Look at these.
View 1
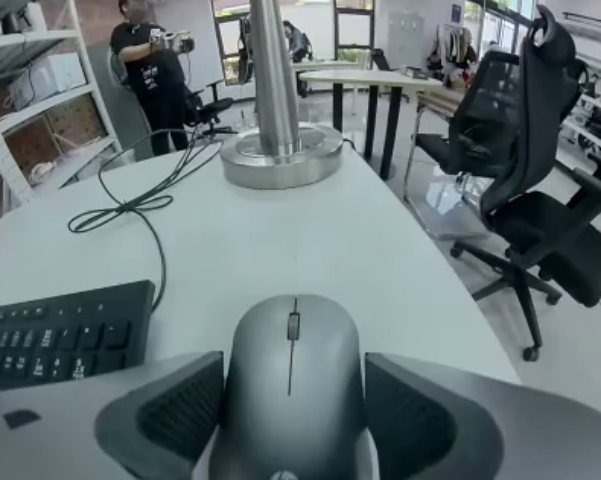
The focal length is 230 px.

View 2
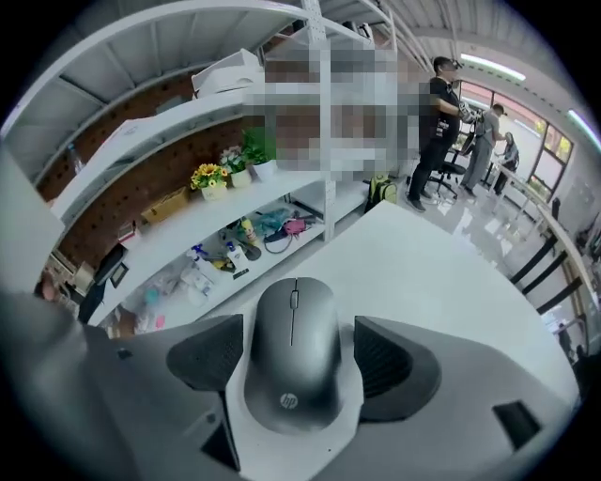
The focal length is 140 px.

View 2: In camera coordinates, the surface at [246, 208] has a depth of six hundred ten millimetres.
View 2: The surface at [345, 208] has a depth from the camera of one thousand two hundred three millimetres.
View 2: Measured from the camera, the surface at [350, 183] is one thousand four hundred forty-nine millimetres away.
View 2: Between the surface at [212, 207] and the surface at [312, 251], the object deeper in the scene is the surface at [312, 251].
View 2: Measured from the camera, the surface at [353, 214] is one thousand three hundred eighty-seven millimetres away.
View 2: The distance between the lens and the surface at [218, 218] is five hundred seventy-three millimetres.
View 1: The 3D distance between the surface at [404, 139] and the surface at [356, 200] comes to two thousand six hundred one millimetres.
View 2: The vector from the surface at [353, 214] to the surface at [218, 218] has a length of one thousand two hundred forty-six millimetres.
